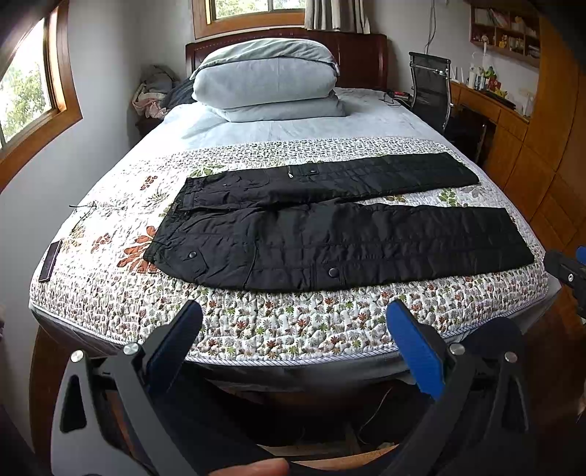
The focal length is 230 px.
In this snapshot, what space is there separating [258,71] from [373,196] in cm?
84.2

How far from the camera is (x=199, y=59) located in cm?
140.9

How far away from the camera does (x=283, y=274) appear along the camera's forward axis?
39.0 centimetres

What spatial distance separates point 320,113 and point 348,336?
106.2cm

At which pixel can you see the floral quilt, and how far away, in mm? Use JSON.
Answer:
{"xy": [255, 325], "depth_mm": 349}

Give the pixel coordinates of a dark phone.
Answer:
(51, 255)

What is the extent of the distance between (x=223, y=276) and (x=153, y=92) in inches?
81.58

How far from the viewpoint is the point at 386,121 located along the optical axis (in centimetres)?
99.9

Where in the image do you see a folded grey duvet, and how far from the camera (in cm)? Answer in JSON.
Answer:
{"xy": [263, 81], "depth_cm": 86.4}

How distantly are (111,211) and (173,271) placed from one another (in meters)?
0.436

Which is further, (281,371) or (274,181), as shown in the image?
(274,181)

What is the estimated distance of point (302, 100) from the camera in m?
0.974

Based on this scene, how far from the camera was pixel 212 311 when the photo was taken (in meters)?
0.360

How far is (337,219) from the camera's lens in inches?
18.52

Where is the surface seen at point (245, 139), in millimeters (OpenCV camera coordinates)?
(-213, -441, 900)

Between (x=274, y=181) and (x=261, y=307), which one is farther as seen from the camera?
(x=274, y=181)

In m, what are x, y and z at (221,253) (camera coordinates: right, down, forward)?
(-0.142, 0.026, 0.419)

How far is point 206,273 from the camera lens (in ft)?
1.293

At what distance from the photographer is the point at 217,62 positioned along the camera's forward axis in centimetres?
80.3

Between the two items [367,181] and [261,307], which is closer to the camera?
[261,307]
